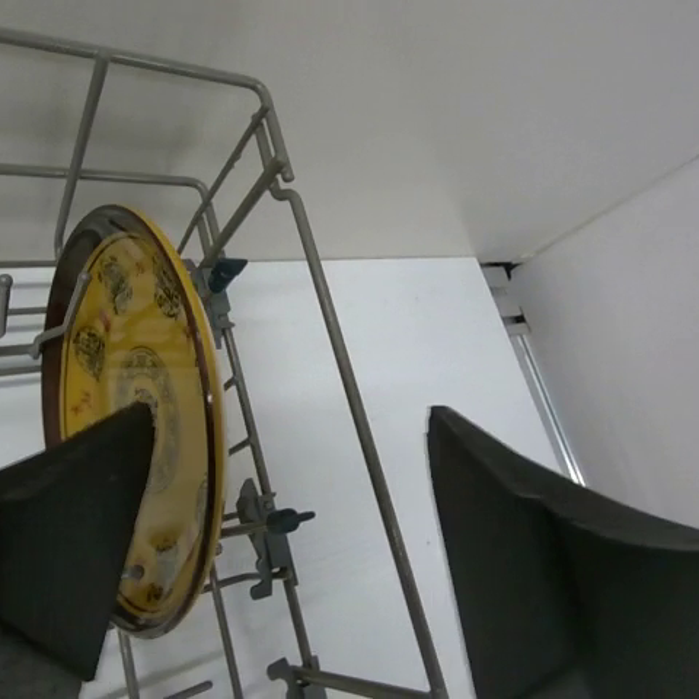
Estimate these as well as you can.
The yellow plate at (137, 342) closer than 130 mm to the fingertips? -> yep
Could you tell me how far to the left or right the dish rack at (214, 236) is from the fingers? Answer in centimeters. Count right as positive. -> -3.9
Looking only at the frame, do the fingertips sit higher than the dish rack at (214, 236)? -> nope
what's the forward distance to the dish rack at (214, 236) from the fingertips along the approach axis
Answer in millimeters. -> 128
